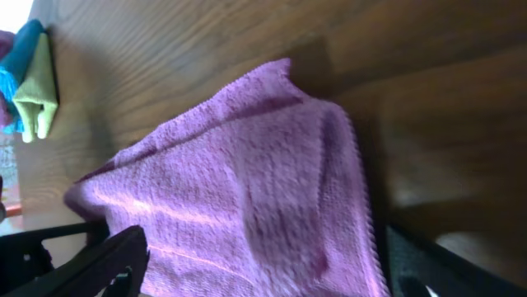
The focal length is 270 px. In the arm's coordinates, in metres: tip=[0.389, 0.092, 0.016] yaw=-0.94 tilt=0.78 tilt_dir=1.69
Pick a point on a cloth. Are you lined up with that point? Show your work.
Cloth: pixel (35, 96)
Going straight down, the gripper lands at: (268, 241)
Offset right in the image ≈ -0.423 m
Offset up in the image ≈ 0.082 m
Image right, in the arm's axes = (cos(yaw), sin(yaw)) = (cos(-0.94), sin(-0.94)) = (0.590, -0.808)
Image up, in the arm's axes = (-sin(yaw), cos(yaw)) = (0.808, 0.590)
Move = offset right * image right + offset up * image up = -0.423 * (0.590, -0.808) + 0.082 * (0.808, 0.590) = (-0.183, 0.390) m
Target = tip + move = (0.389, 0.092) + (-0.183, 0.390) = (0.206, 0.482) m
Length of the move = sqrt((-0.183)^2 + 0.390^2) = 0.431 m
Lined up (within 0.02 m)? 0.431 >= 0.02, so no
